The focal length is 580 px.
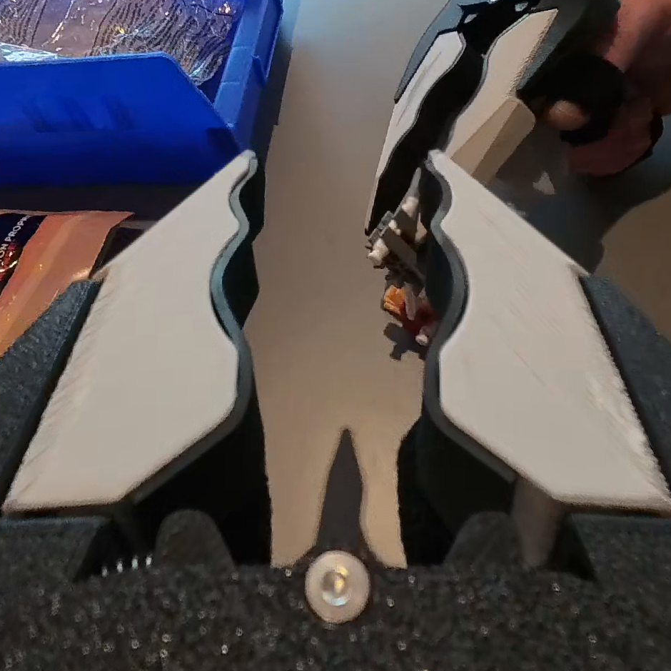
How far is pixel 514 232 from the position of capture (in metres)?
0.101

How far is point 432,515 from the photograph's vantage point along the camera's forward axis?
246 mm

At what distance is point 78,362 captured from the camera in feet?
0.267

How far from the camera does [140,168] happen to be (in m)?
0.327

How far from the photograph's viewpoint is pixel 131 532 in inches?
2.72
